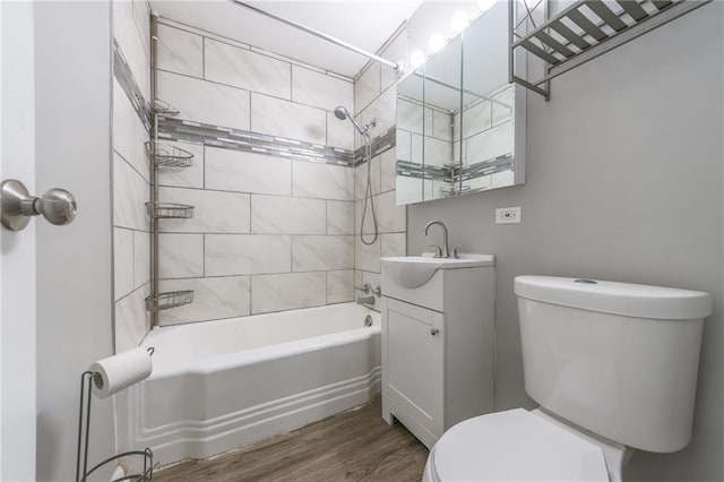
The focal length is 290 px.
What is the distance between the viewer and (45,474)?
2.10 ft

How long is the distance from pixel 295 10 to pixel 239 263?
1.73 metres

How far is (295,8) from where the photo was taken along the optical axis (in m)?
1.83

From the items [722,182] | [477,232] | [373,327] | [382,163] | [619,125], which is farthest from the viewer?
[382,163]

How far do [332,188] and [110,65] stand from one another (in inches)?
62.6

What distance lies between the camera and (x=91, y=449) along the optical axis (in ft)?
2.85

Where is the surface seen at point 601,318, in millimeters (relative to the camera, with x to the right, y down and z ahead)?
(661, 214, 792)

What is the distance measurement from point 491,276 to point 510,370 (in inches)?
16.6

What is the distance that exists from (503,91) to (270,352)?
5.42 ft

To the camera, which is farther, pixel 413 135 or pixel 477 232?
pixel 413 135

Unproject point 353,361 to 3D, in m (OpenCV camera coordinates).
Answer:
(-0.05, 0.69, 1.64)

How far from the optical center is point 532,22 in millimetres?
1167

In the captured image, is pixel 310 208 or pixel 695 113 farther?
pixel 310 208

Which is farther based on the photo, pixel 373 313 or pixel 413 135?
pixel 373 313

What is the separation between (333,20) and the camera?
1.93 m

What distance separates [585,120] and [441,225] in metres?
0.72

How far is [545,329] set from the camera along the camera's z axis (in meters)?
0.91

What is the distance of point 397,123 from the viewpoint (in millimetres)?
1939

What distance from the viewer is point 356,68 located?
2408 millimetres

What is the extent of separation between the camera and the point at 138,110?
1.53 metres

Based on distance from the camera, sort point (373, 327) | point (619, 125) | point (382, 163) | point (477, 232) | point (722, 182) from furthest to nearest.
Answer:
point (382, 163), point (373, 327), point (477, 232), point (619, 125), point (722, 182)

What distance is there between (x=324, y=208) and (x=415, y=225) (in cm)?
89

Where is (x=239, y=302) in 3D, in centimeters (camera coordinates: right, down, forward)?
(-90, 45, 210)
